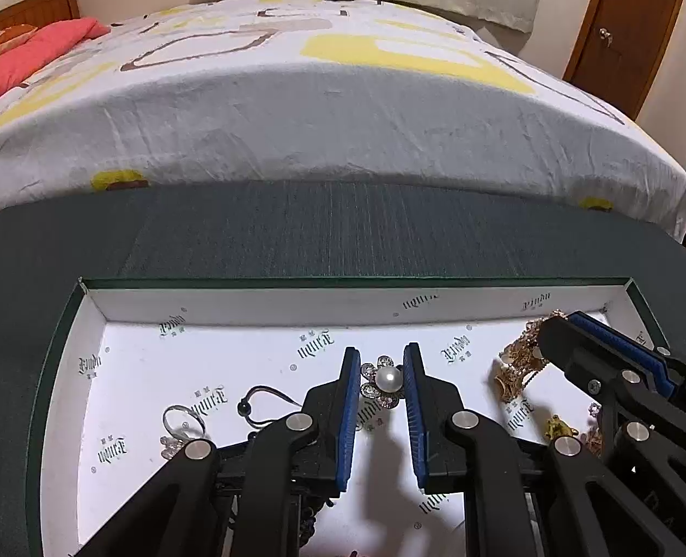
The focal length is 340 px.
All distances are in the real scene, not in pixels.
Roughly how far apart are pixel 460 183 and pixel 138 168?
1.068 ft

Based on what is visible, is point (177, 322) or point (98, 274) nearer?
point (177, 322)

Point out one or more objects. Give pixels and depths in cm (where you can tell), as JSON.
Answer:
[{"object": "black cord", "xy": [264, 395]}, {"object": "pearl flower brooch", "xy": [387, 378], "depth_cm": 12.3}, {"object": "shallow white-lined box", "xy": [248, 304], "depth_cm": 15.1}, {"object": "bed", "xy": [324, 116], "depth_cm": 27.1}, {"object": "small gold charm", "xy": [559, 427], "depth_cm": 13.0}, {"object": "silver ring", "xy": [182, 419]}]

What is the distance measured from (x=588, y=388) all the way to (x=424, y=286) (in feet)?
0.283

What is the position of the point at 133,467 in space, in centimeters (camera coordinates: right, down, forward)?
(-9.8, 8.4, 11.1)

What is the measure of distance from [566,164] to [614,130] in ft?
0.300

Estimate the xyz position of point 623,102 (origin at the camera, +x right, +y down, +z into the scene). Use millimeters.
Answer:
(1824, -1192, 1390)

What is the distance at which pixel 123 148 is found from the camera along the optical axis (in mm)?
268

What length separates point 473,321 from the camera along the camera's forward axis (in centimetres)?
17.2

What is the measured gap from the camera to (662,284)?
0.745ft

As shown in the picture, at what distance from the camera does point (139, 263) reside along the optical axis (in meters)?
0.207

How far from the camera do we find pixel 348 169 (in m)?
0.295

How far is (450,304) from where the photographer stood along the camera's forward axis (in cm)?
16.0

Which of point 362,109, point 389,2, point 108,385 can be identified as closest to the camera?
point 108,385

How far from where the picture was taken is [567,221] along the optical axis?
278 mm

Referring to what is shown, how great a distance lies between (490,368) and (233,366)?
0.418 ft

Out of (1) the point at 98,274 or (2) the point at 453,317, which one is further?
(1) the point at 98,274

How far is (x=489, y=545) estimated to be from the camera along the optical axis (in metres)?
0.039
